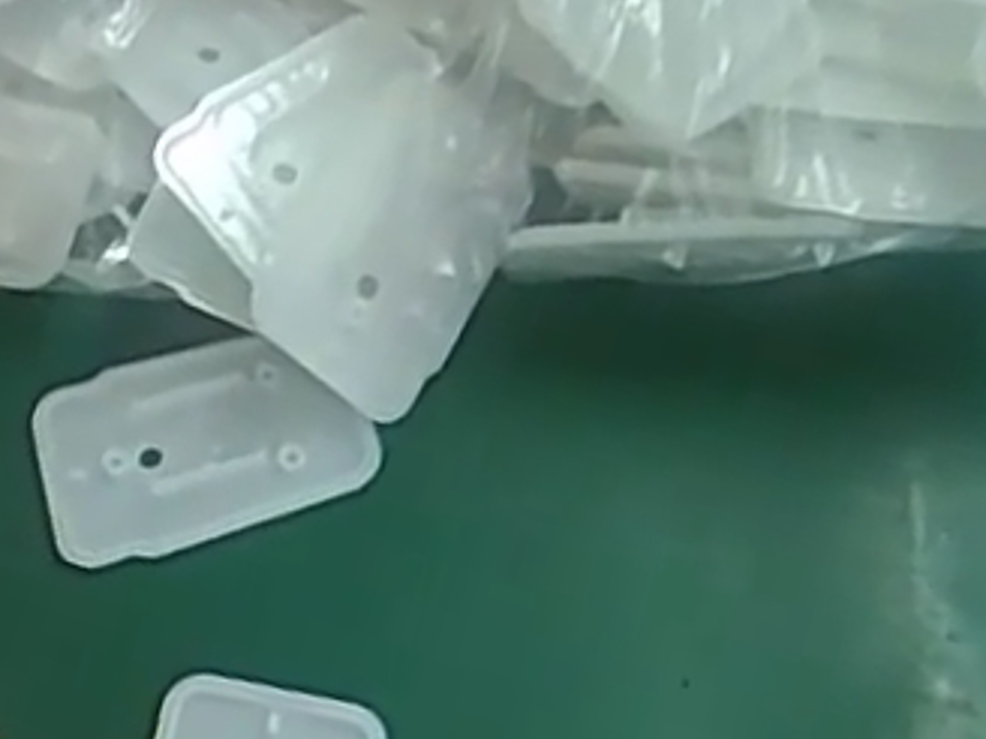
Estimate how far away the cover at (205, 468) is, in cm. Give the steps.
Edge pixels: (51, 535), (379, 435)
Real size: about 7.3 cm
Apparent size = sqrt((379 - 51)^2 + (535 - 435)^2) = 343 px
Focal length: about 1740 px
Depth = focal length * real size / apparent size = 1740 * 7.3 / 343 = 37.0 cm
